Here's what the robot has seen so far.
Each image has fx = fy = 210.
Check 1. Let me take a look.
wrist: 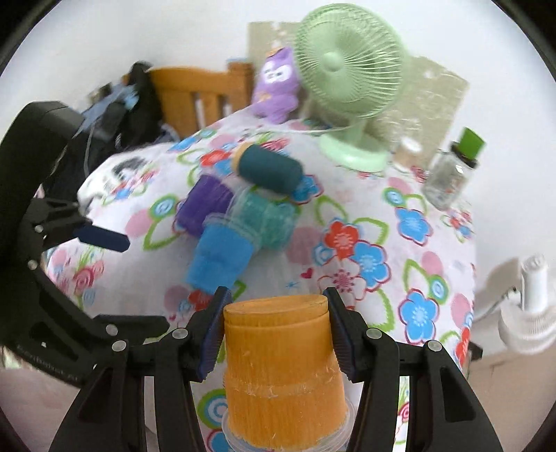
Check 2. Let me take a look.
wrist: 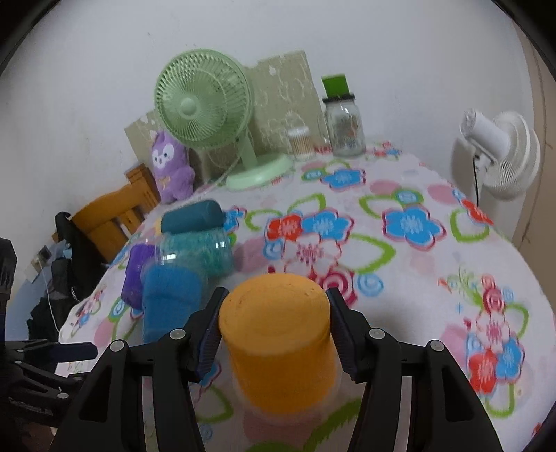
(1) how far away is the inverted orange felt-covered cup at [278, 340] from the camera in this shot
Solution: Its depth is about 81 millimetres.
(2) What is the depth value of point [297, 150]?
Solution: Maybe 494 millimetres.
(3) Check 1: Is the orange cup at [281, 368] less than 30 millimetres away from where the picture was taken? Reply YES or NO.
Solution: NO
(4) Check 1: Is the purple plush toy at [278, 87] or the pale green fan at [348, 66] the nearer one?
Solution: the pale green fan
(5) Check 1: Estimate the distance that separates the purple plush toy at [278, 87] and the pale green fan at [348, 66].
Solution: My estimate is 256 millimetres.
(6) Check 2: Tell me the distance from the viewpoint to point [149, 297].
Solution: 165 millimetres.
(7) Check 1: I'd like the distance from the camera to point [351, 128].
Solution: Roughly 403 millimetres.
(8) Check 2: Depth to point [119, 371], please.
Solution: Depth: 47 millimetres.
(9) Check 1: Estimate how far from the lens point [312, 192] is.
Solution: Maybe 360 millimetres.
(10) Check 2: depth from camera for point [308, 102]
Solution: Somewhere near 477 millimetres.
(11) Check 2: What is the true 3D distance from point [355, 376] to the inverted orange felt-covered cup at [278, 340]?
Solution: 35 millimetres
